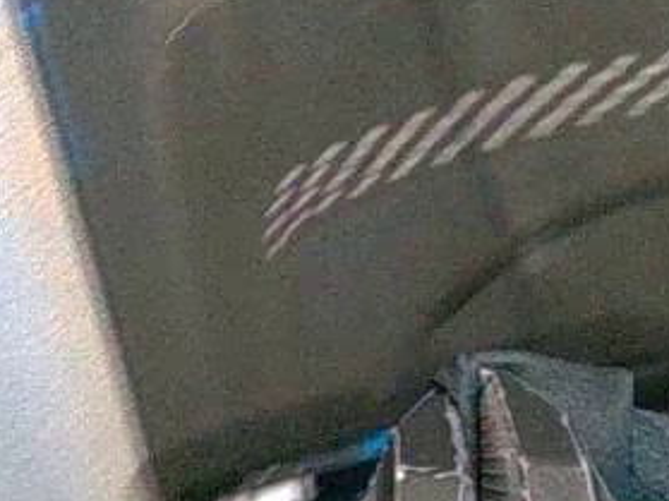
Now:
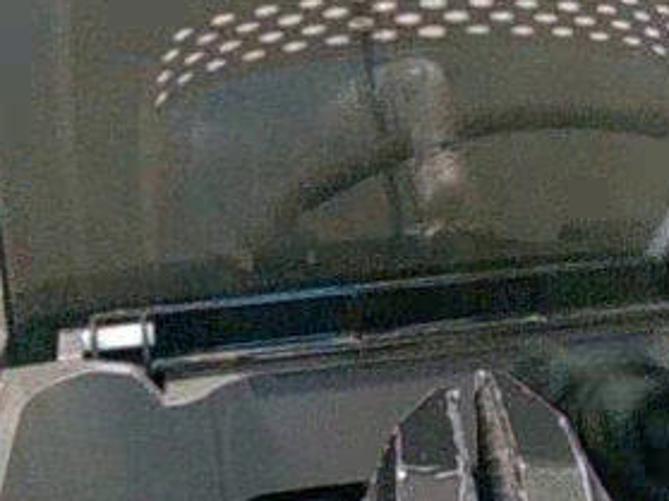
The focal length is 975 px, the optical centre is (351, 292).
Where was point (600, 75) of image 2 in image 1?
out of view
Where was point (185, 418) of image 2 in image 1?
out of view
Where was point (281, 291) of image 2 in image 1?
hidden
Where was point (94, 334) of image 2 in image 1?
out of view
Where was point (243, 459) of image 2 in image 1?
out of view
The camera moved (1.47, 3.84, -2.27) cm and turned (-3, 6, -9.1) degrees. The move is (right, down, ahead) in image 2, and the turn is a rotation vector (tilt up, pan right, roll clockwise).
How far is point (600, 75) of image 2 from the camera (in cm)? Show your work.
Same point in image 1: out of view, so can't triangulate
Depth ≈ 50.0 cm
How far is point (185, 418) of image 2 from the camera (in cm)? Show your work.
Same point in image 1: out of view, so can't triangulate
Depth ≈ 45.0 cm
